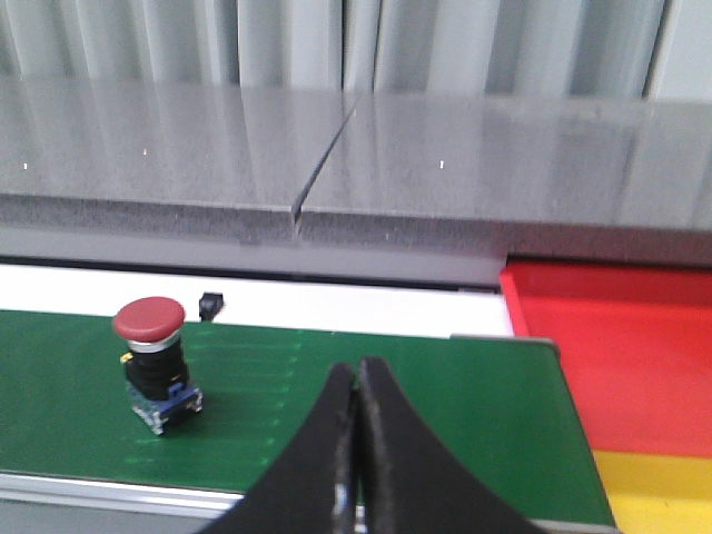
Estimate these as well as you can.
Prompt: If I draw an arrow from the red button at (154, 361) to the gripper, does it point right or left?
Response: Right.

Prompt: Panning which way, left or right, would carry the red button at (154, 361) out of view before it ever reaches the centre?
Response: Right.

